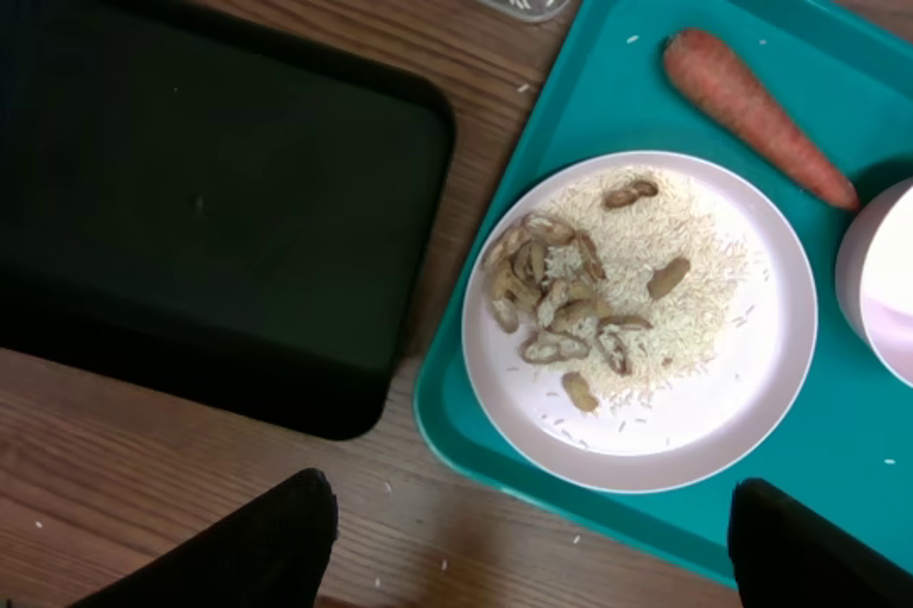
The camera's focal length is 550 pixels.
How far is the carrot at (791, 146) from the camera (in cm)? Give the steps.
Physical size ≈ 12.7 cm
Edges: (671, 40), (858, 206)
Size in the image = sqrt((858 - 671)^2 + (206 - 40)^2) = 250 px
Depth = focal length * physical size / size in the image = 550 * 12.7 / 250 = 27.9 cm
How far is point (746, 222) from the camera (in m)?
0.290
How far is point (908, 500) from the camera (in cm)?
33.1
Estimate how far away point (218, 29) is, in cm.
27.5
